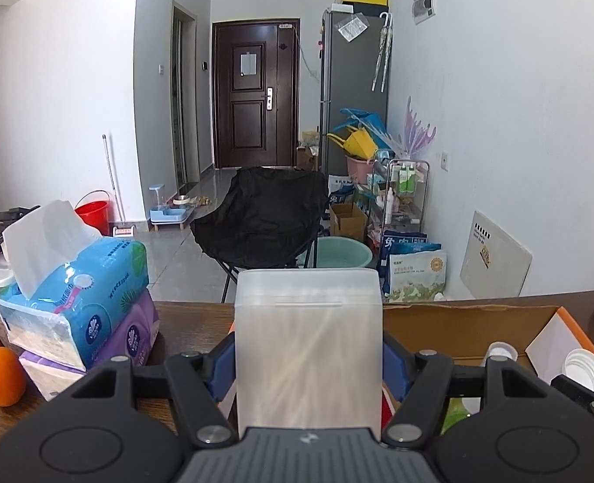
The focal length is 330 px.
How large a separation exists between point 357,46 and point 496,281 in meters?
2.169

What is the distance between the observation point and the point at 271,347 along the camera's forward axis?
12.1 cm

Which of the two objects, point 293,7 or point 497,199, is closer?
point 497,199

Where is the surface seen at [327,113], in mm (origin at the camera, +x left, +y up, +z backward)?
(-247, 1057, -2550)

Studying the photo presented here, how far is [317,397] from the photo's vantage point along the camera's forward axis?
0.384ft

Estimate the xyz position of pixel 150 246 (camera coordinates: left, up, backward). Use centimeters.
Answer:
(107.8, -2.4, -224.1)

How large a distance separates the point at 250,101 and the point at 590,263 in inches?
164.59

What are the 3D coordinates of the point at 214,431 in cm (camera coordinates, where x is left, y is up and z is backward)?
(1.8, -3.9, -5.9)

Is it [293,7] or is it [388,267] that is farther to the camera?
[293,7]

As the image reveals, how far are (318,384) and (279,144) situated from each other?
4.398m

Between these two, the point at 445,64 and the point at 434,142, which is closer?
the point at 445,64

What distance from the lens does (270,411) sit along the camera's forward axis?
116mm

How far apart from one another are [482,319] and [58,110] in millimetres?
2959

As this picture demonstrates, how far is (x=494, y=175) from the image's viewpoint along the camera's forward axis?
1084 mm

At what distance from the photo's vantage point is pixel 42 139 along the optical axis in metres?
2.052

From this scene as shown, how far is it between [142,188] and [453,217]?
2182 mm

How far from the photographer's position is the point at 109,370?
80 mm

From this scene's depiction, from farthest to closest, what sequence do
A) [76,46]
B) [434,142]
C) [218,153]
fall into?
[218,153], [76,46], [434,142]

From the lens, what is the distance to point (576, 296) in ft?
1.259

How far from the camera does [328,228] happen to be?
2.367m

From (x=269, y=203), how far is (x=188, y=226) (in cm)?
127.4

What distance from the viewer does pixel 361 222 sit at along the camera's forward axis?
2.016 metres

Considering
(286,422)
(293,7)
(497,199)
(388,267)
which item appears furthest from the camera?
(293,7)
